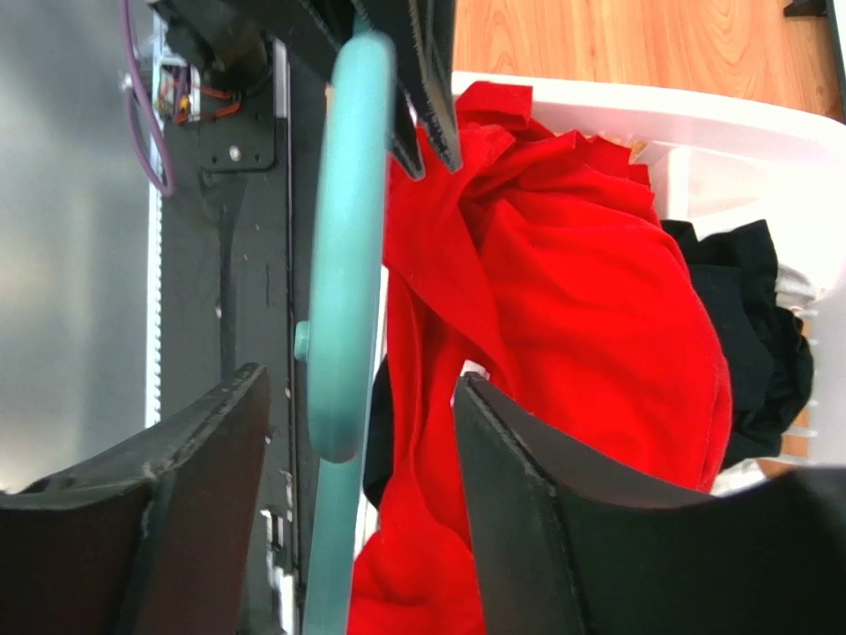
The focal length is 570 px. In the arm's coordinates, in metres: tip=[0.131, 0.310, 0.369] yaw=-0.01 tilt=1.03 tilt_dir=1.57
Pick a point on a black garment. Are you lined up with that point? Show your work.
Black garment: pixel (732, 258)
Going straight down, the gripper lands at: (370, 392)
Error right in the picture: about 0.242 m
Error up in the picture: about 0.086 m
Picture right, in the arm's axes = (cos(yaw), sin(yaw)) = (cos(-0.01), sin(-0.01)) = (1.000, -0.010)
Picture up, in the arm's axes = (-sin(yaw), cos(yaw)) = (0.010, 1.000)
Move = error right * picture right + error up * picture up = 0.242 * (1.000, -0.010) + 0.086 * (0.010, 1.000) = (0.243, 0.084) m
Goal = tip + move = (0.131, 0.310) + (0.243, 0.084) = (0.374, 0.394) m
Length of the move = sqrt(0.243^2 + 0.084^2) = 0.257 m
Lined up (within 0.02 m)? 0.257 >= 0.02, so no
